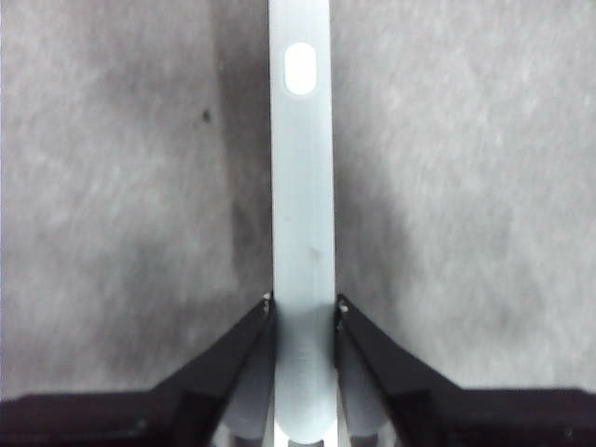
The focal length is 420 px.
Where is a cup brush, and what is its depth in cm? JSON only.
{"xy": [302, 185], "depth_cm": 11.7}
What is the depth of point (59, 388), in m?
0.127
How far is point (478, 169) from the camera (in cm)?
15.1
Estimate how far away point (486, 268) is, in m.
0.146
